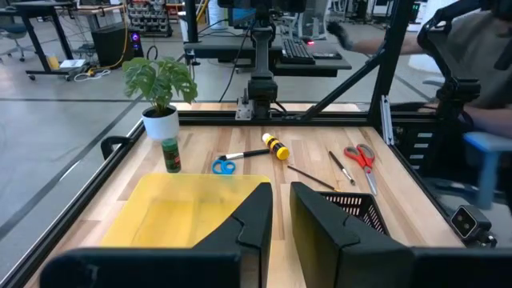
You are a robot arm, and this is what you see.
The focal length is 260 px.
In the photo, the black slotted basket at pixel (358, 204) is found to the right of the gripper.
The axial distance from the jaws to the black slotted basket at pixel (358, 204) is 33.3 cm.
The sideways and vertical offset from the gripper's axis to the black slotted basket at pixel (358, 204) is 18.0 cm to the right and 21.8 cm down.
